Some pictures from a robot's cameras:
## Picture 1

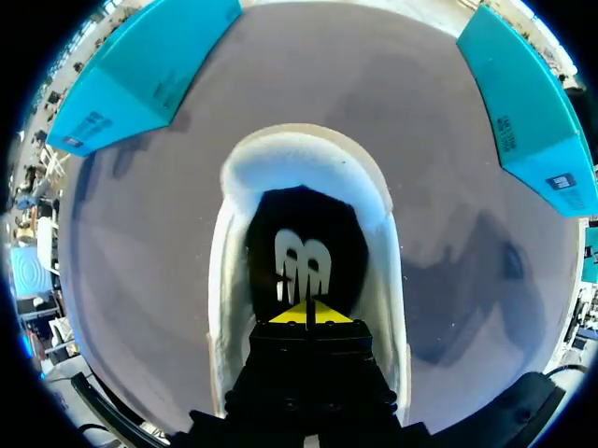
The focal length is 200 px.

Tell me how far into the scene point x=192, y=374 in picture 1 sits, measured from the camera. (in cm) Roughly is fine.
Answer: From the lens, point x=192, y=374 in picture 1 is about 16 centimeters away.
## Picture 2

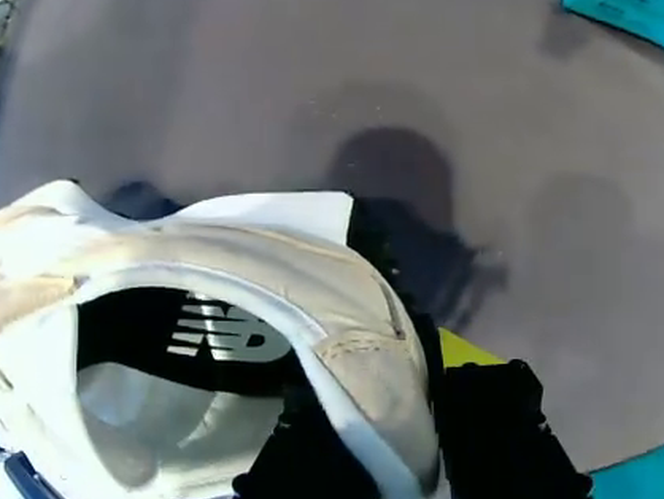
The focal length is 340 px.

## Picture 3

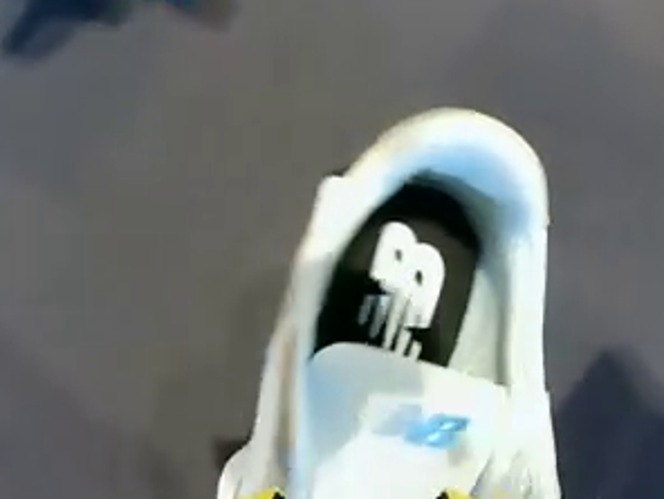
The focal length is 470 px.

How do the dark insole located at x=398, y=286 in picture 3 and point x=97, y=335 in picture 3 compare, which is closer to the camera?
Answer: Comparing the dark insole located at x=398, y=286 in picture 3 and point x=97, y=335 in picture 3, the smaller distance from the camera belongs to the dark insole located at x=398, y=286 in picture 3.
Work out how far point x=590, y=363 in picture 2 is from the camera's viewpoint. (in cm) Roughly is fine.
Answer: From the lens, point x=590, y=363 in picture 2 is about 19 centimeters away.
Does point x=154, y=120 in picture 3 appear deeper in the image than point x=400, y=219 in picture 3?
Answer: yes
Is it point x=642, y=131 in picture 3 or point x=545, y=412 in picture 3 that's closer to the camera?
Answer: In the comparison between point x=642, y=131 in picture 3 and point x=545, y=412 in picture 3, the closer to the camera is point x=545, y=412 in picture 3.
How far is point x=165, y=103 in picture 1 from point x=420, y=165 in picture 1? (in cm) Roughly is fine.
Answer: The actual distance between point x=165, y=103 in picture 1 and point x=420, y=165 in picture 1 is close to 28 centimeters.
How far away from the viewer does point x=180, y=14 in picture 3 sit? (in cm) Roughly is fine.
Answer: By my estimate, point x=180, y=14 in picture 3 is 26 centimeters from the camera.
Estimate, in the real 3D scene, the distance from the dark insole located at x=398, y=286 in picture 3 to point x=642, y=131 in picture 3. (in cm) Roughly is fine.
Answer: Between the dark insole located at x=398, y=286 in picture 3 and point x=642, y=131 in picture 3, the distance is 22 centimeters.
